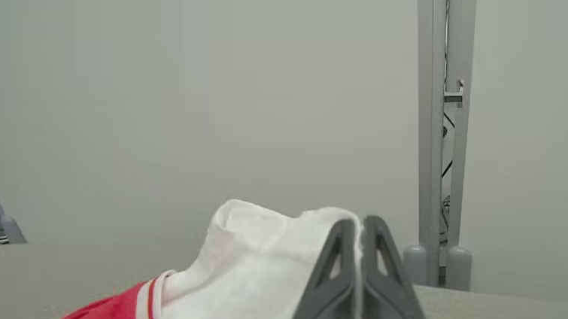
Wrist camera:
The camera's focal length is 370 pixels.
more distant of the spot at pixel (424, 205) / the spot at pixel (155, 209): The spot at pixel (155, 209)
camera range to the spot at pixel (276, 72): 22.8 inches
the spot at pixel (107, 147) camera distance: 30.9 inches
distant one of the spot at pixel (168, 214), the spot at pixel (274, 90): The spot at pixel (168, 214)
